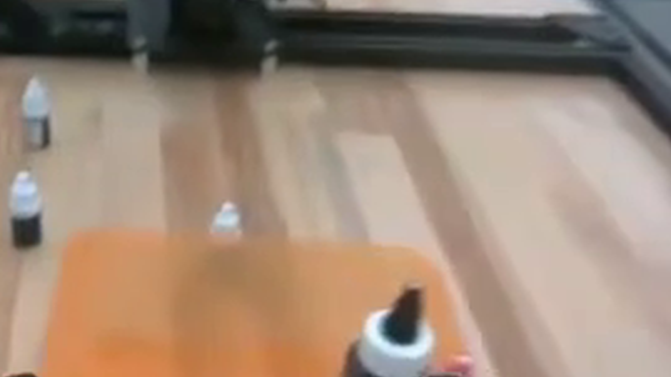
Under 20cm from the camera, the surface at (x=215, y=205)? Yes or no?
no
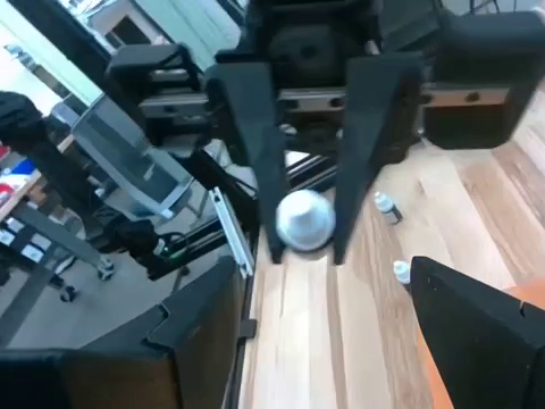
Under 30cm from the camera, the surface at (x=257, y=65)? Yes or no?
yes
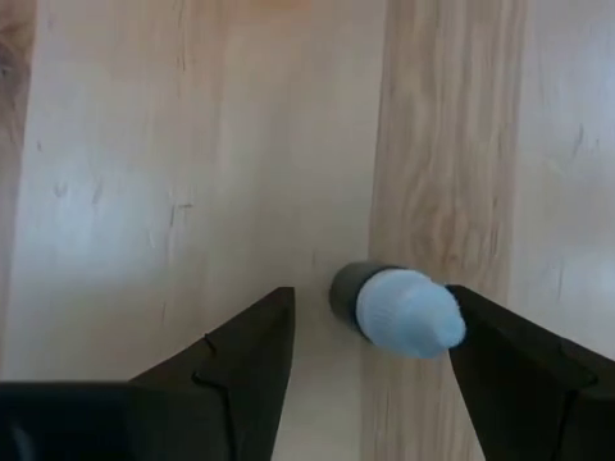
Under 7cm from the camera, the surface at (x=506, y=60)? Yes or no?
no
